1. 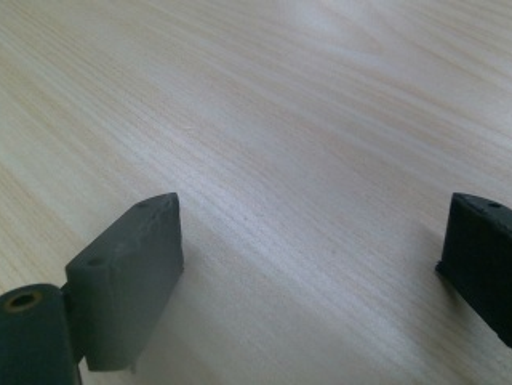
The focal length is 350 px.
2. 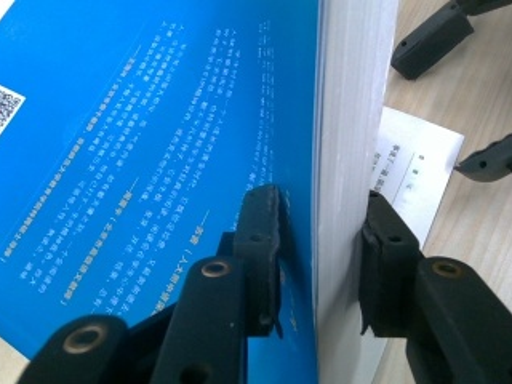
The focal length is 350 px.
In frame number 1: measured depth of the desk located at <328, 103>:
13.2 cm
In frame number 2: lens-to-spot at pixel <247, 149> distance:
19.5 cm
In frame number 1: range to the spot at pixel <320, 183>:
11.5 cm
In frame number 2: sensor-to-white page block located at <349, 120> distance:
7.6 cm
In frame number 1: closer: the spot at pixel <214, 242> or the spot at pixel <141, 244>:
The spot at pixel <141, 244>
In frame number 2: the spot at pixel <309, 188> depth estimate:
8.1 cm
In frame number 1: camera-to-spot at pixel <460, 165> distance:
11.5 cm
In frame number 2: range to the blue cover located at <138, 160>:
20.3 cm
